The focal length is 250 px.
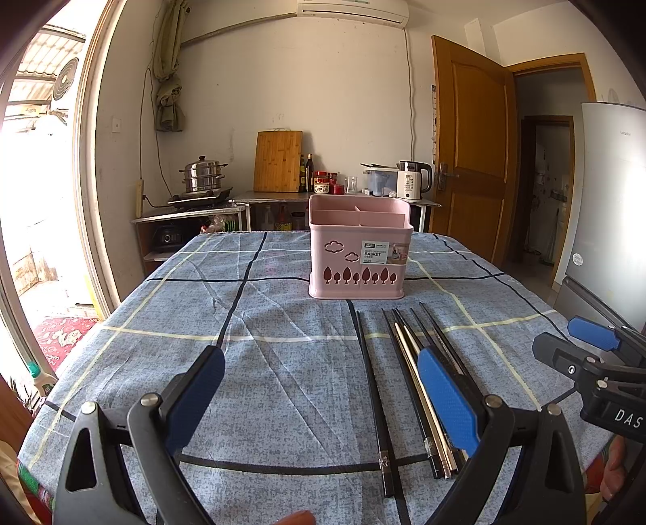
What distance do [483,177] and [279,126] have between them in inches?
57.06

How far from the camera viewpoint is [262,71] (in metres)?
1.26

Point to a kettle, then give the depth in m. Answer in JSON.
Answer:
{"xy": [412, 180], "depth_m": 1.243}

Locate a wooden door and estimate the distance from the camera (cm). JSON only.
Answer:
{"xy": [472, 141], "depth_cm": 123.0}

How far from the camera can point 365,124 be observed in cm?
148.7

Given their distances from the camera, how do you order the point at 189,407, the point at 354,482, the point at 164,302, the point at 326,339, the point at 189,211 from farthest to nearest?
the point at 189,211, the point at 164,302, the point at 326,339, the point at 354,482, the point at 189,407

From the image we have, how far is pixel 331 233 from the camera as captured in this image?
32.6cm

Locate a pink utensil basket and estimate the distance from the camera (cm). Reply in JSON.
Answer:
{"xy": [357, 259], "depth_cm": 34.3}

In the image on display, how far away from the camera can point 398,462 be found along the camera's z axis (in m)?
0.14

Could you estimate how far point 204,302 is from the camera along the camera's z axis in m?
0.34

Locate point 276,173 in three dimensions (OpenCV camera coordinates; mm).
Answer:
(-281, -696, 1534)

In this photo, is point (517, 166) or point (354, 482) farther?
point (517, 166)

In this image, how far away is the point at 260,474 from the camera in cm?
12.9

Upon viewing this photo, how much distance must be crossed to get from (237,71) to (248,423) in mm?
1978

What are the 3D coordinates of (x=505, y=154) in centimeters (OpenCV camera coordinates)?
(136.3, -90.5, 126.1)

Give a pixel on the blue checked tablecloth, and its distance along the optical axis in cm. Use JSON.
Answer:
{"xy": [263, 364], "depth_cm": 23.6}

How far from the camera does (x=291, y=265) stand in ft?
1.50

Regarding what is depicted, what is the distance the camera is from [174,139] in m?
1.38

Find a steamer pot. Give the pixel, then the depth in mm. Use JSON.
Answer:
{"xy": [202, 176], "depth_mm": 1251}

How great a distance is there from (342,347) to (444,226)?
4.964 ft

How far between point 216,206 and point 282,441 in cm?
132.0

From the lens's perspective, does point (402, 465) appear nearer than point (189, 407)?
No
